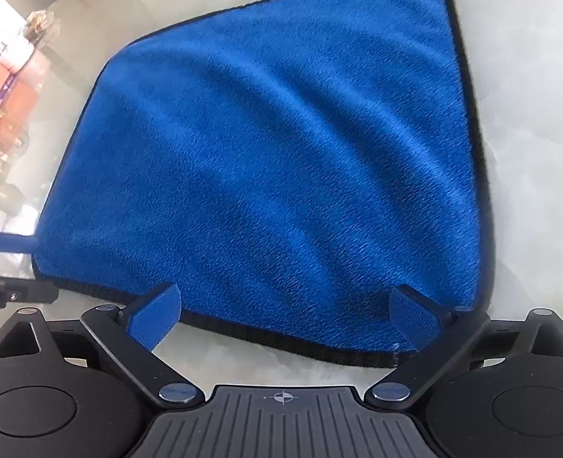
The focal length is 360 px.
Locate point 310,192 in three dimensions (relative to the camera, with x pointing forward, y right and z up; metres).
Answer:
(0.189, 0.015, 0.019)

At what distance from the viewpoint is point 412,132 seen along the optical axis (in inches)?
7.02

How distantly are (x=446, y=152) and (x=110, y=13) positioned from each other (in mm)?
518

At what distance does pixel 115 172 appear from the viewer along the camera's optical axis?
0.855 feet

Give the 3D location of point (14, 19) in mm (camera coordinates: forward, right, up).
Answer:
(1887, -2143, 1615)

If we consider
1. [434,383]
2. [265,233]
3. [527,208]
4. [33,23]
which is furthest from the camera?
[33,23]

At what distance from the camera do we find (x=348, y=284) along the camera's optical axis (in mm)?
166

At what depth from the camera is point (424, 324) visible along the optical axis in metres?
0.100

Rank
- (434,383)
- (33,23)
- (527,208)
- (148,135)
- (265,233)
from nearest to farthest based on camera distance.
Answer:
(434,383), (527,208), (265,233), (148,135), (33,23)

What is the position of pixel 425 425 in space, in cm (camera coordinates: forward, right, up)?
(5.1, 2.4, -3.4)

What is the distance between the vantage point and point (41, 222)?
28.9 cm

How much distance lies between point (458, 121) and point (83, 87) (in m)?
0.399

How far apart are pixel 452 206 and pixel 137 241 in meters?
0.191

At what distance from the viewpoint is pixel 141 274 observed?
0.711 feet

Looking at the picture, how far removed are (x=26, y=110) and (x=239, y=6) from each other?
0.396 metres

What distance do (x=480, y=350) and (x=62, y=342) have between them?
0.108 m

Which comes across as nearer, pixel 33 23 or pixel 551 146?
pixel 551 146

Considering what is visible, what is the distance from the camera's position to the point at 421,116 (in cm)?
17.9

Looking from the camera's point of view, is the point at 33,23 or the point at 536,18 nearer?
the point at 536,18

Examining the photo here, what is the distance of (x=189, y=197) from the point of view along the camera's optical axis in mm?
219

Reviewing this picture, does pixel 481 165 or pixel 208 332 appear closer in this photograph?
pixel 481 165

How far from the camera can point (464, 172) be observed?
0.161m

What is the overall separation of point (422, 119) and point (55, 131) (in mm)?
391
